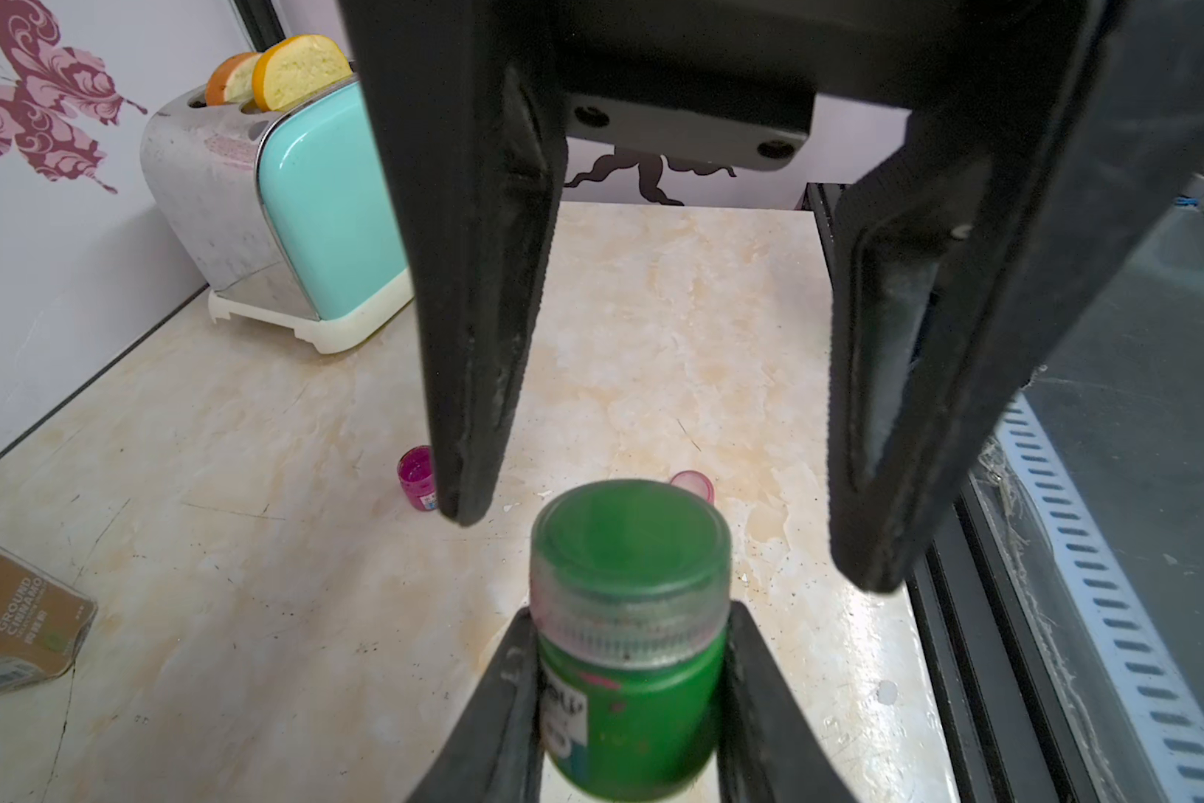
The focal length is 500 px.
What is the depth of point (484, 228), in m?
0.066
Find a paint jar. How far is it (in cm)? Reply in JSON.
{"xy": [628, 562], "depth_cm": 7.4}
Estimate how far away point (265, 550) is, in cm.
34.1
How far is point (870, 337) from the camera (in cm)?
9.6
